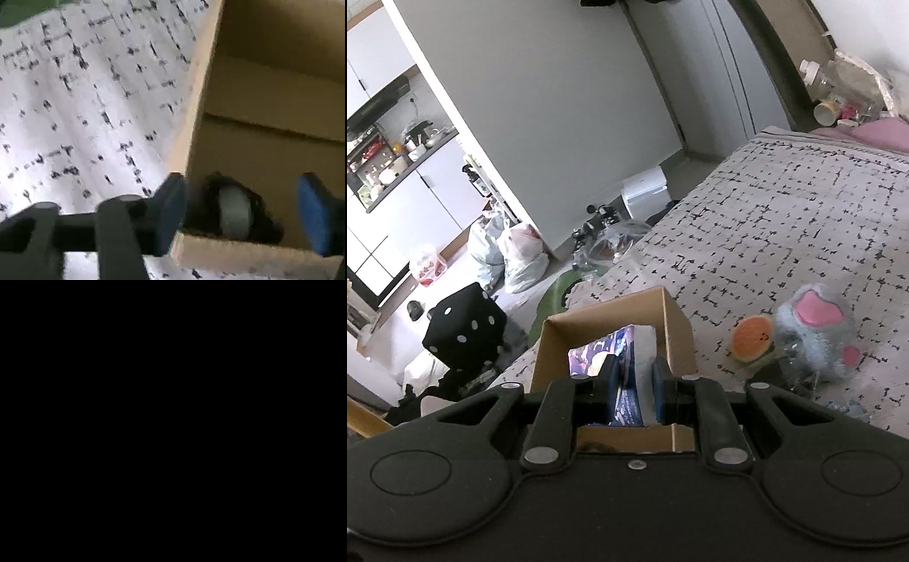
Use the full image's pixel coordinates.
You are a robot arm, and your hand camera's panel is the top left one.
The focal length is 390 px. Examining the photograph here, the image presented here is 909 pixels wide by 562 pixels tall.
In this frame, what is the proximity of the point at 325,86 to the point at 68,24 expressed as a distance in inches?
9.48

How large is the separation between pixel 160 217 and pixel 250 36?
0.822 ft

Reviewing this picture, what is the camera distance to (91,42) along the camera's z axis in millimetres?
327

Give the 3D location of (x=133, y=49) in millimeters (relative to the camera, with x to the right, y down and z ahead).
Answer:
(-35, -78, 332)

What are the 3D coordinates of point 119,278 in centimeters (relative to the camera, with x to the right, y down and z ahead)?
(-1.1, 2.6, 7.1)

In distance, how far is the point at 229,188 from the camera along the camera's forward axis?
26.0cm

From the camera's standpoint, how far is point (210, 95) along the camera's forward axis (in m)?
0.319

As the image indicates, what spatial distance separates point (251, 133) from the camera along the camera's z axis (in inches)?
12.19

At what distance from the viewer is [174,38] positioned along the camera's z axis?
343 millimetres

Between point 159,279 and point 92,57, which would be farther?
point 92,57

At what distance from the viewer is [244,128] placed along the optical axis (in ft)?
1.019

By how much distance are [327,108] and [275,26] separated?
89mm

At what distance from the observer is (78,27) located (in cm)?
33.1

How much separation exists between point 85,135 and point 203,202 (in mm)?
104

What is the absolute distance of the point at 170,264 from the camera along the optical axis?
0.263 meters

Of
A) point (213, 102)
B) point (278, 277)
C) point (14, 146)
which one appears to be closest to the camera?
point (278, 277)

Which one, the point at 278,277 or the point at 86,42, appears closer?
the point at 278,277

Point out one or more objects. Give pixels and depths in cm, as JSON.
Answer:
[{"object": "bedspread", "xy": [65, 106], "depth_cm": 30.3}, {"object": "dark soft toy", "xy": [232, 213], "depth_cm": 24.5}]
